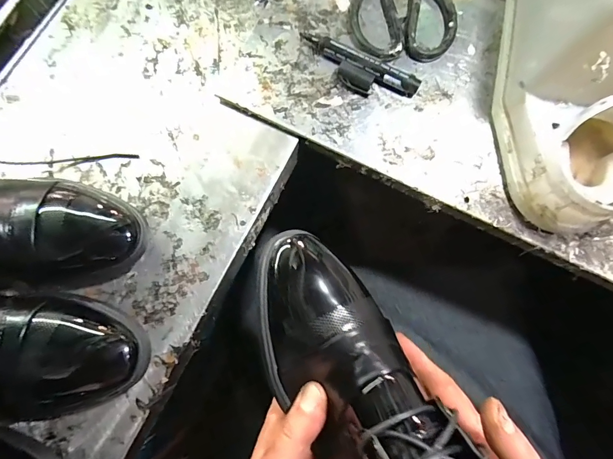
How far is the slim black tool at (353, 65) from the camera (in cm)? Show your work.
Opposite edges: (299, 34), (418, 88)
True size across the view ≈ 12.8 cm
Apparent size = √((418 − 299)² + (88 − 34)²) = 131 px
Focal length ≈ 360 px
Depth = focal length × true size ÷ apparent size = 360 × 12.8 ÷ 131 = 35.2 cm
